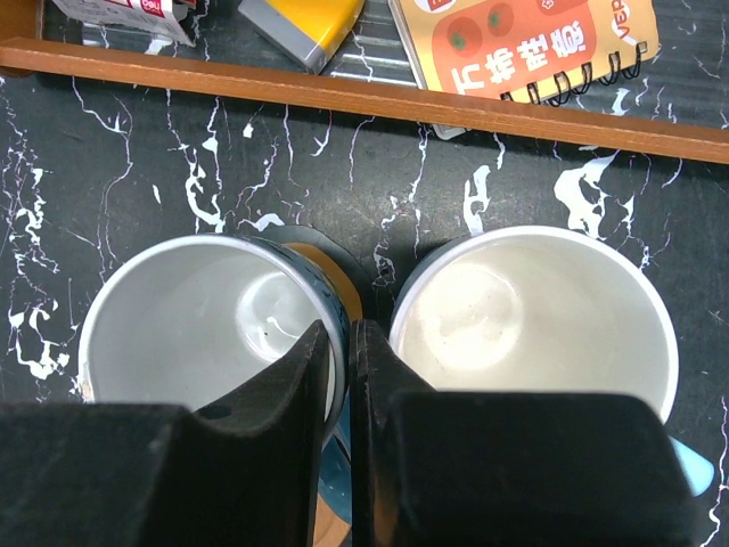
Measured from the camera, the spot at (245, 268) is 0.20 metres away.
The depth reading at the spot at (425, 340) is 0.22 metres.
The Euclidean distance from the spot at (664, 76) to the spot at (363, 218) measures 0.16 metres.
